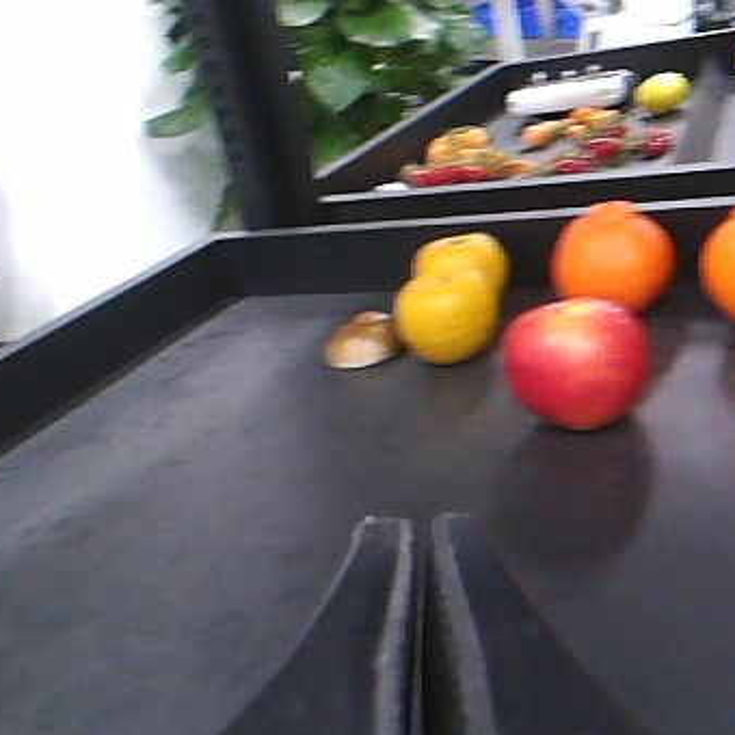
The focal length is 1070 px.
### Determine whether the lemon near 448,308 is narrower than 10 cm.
Yes.

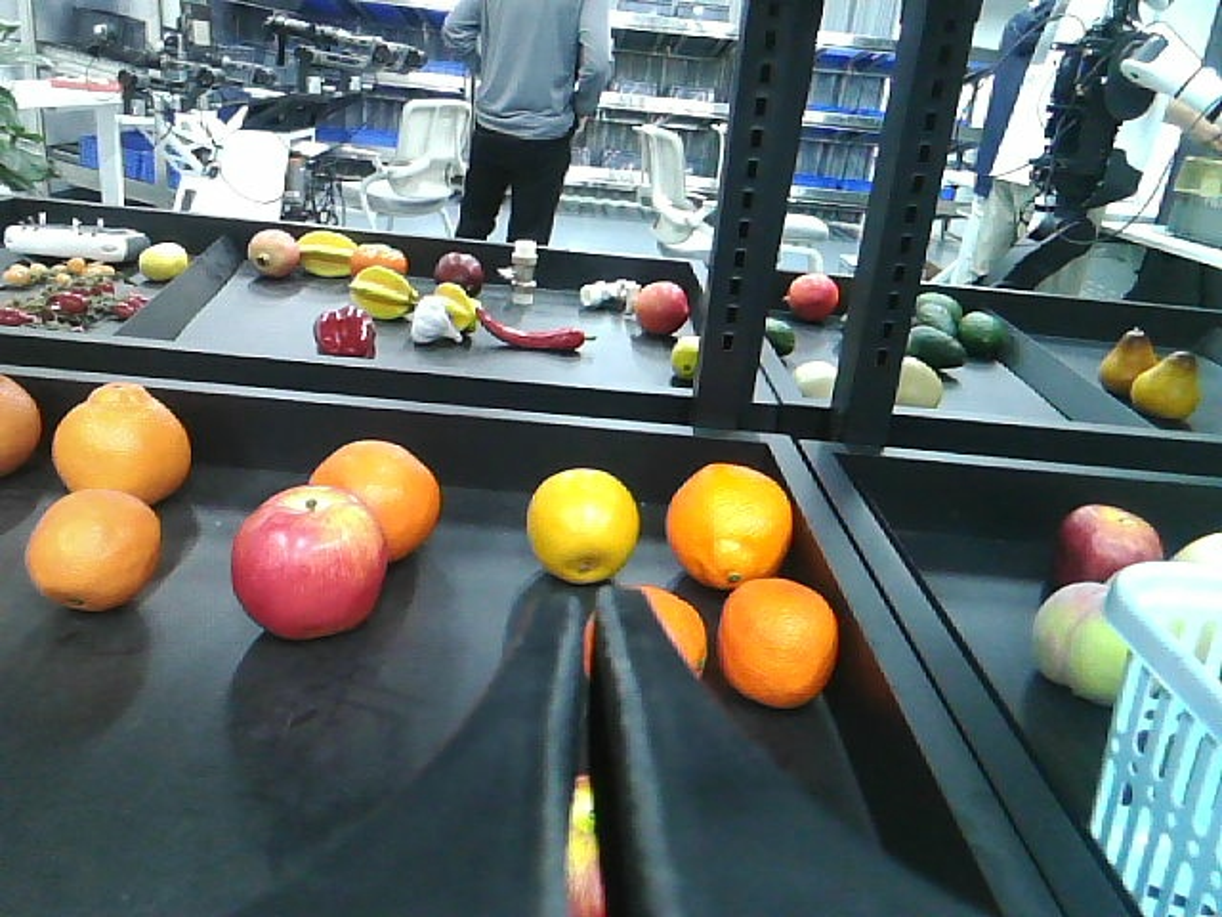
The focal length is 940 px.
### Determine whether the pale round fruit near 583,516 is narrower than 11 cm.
Yes.

